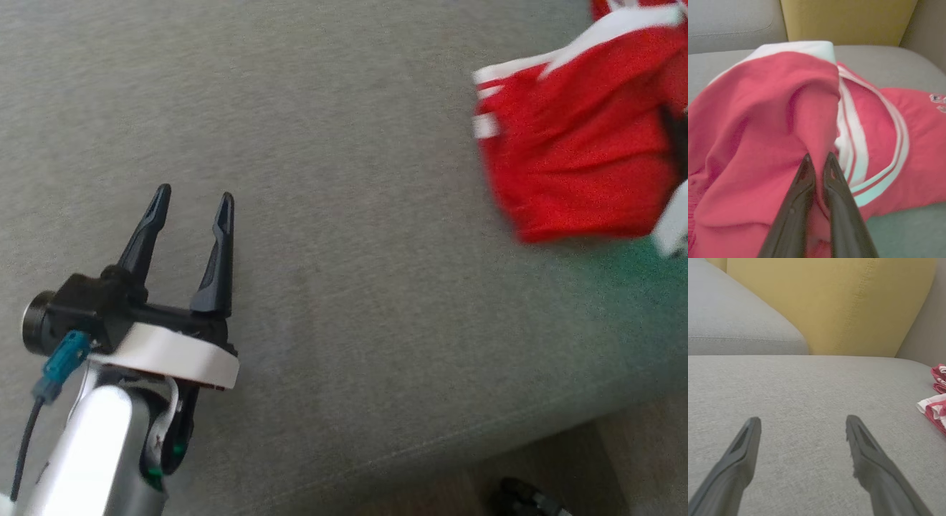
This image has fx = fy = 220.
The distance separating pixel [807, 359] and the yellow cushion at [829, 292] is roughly 305 millimetres.
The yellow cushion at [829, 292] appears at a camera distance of 615 millimetres.
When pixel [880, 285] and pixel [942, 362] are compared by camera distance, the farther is pixel [942, 362].
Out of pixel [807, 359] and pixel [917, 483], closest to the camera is pixel [917, 483].
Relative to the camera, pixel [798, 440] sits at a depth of 196 millimetres.
